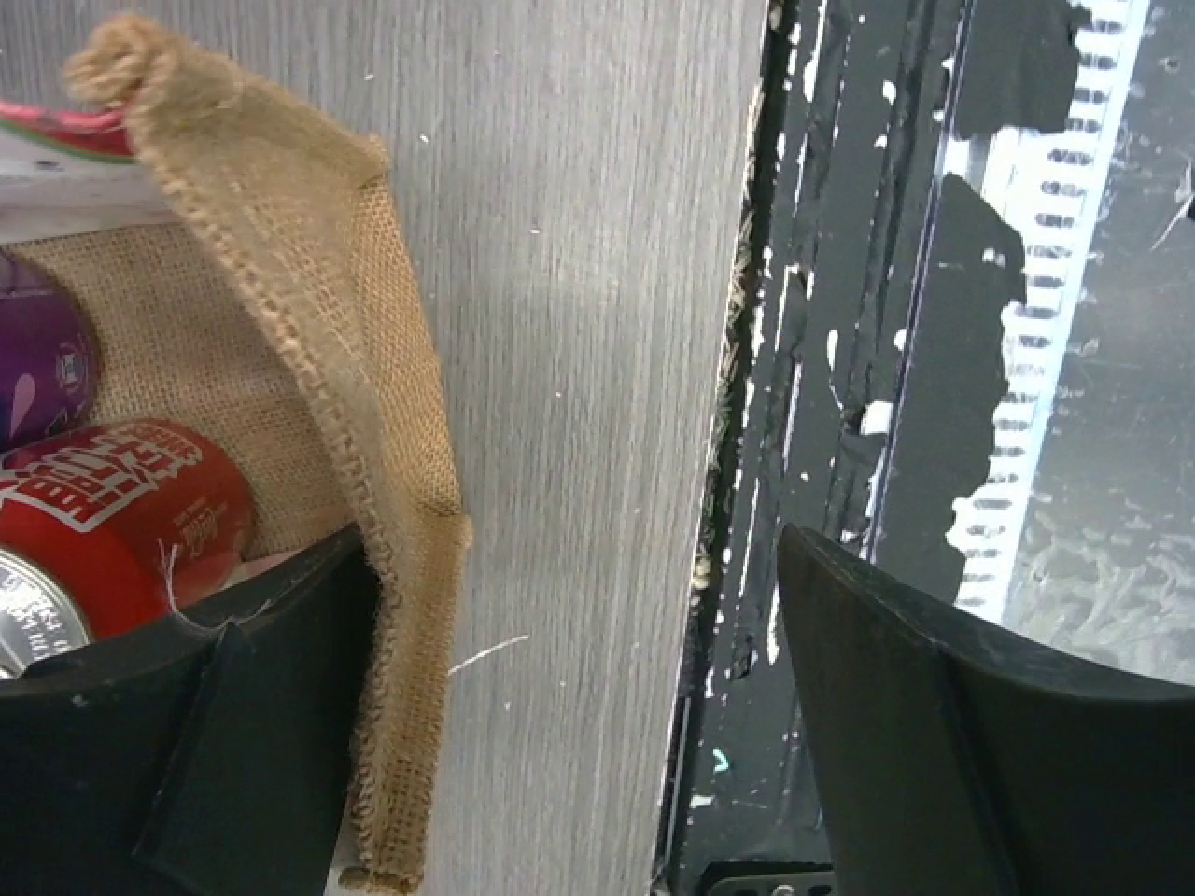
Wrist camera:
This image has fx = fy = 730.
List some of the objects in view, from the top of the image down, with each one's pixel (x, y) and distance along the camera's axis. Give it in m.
1. purple can: [47, 348], 0.193 m
2. red soda can: [107, 531], 0.155 m

